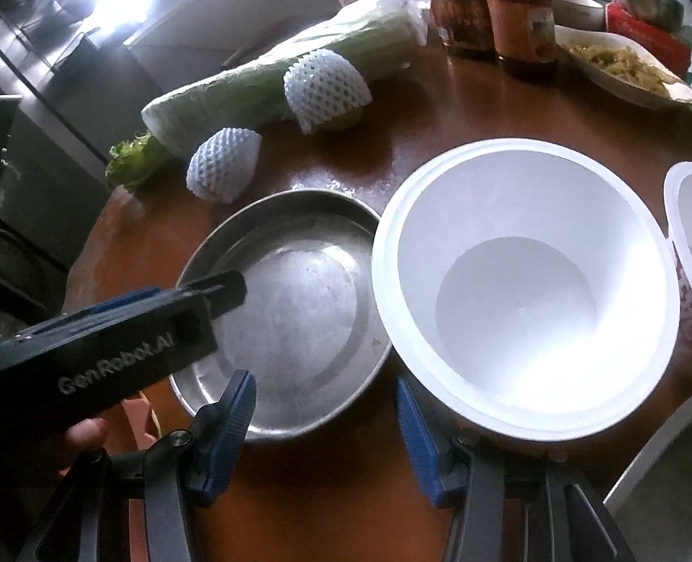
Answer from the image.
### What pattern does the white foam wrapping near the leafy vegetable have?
The foam wrapping has a net-like mesh pattern.

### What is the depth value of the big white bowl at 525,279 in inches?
About 5.1in

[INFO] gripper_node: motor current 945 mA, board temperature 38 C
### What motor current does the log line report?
The log line reports a motor current of 945 mA.

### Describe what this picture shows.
A gripper is held over a reddish-brown table with a metal pan, a white container, a plastic-wrapped green vegetable, two items in foam netting, some bottles and a dish of food.

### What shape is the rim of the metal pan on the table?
The rim of the metal pan is round.

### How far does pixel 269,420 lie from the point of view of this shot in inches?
About 5.5in

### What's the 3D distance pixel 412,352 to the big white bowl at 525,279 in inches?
About 3.3in

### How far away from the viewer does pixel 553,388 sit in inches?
About 4.0in

